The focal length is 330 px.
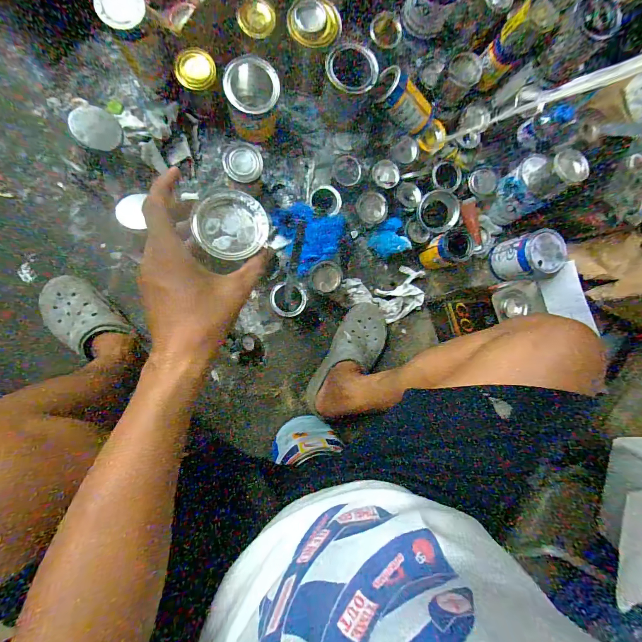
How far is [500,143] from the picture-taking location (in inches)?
30.60

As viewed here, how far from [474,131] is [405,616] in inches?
34.71

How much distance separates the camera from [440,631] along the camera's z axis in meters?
0.21

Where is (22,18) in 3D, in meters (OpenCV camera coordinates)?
(-0.558, -0.567, 0.618)

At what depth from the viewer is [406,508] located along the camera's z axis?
353mm

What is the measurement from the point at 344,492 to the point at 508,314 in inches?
17.84

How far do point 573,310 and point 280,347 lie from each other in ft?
2.28

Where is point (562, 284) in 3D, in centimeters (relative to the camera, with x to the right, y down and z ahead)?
(56.3, -8.5, 77.0)

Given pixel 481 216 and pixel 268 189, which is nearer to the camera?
pixel 268 189

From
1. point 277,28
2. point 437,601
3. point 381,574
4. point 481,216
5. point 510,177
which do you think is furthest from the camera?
point 481,216

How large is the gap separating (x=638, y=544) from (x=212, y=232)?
899 millimetres

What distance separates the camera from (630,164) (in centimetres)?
66.4

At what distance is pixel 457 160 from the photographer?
2.548ft

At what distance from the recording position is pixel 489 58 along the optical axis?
748mm

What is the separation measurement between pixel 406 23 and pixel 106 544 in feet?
3.41

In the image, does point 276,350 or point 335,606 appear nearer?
point 335,606

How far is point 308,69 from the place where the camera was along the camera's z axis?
26.94 inches

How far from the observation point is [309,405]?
78.7cm

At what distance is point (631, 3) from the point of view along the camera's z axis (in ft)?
2.25

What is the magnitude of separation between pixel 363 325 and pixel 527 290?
335 millimetres

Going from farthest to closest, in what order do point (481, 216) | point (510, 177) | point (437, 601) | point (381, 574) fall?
point (481, 216) > point (510, 177) > point (381, 574) > point (437, 601)

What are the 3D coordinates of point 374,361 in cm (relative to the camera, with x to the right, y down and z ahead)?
(12.4, 9.4, 76.9)
